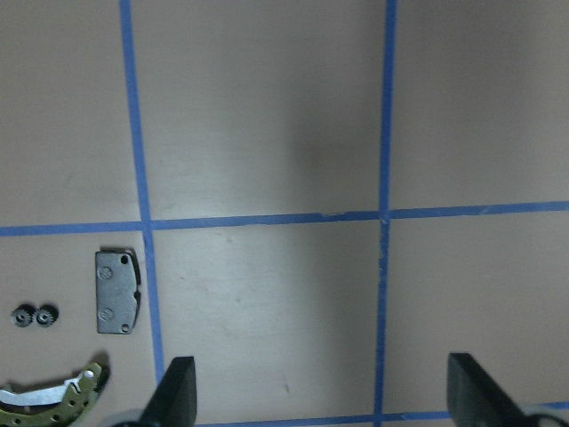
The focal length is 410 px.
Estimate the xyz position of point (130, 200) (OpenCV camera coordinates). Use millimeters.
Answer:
(-155, -14, 409)

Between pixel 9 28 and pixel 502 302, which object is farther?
pixel 502 302

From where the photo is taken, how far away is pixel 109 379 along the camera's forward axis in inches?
17.72

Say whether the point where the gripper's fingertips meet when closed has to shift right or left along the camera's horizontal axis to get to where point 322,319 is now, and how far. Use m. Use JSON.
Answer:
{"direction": "right", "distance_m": 0.026}

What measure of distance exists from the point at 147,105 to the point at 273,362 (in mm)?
296

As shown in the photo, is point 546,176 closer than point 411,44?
No

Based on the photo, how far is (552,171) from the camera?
41.5 centimetres

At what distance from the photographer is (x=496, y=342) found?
454mm

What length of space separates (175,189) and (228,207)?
0.06 meters

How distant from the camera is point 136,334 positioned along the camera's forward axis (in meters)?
0.44

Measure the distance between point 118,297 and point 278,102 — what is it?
253 millimetres

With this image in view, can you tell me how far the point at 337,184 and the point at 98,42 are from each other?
0.853ft

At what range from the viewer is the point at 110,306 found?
0.42 m

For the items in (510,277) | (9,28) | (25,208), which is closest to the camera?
(9,28)

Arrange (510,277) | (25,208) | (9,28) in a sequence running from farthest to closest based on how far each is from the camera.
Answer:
(510,277) > (25,208) > (9,28)

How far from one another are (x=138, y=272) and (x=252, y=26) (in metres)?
0.27

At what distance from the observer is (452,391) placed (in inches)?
5.56

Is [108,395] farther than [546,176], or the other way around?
[108,395]

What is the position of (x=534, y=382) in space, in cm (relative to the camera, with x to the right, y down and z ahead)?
(28.2, 19.0, 46.7)

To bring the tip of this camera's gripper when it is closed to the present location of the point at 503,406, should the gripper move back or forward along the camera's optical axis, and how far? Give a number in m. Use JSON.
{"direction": "back", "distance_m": 0.050}

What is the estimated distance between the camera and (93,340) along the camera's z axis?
0.44m

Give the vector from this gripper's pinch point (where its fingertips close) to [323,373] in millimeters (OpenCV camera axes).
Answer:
(28, 117, 296)

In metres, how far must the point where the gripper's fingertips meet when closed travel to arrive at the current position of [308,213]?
0.26

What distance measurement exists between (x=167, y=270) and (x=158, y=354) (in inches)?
3.79

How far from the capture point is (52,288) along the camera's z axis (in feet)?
1.40

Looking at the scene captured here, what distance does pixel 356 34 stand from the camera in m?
0.38

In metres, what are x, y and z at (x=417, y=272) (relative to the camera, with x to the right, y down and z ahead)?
(0.137, 0.060, 0.434)
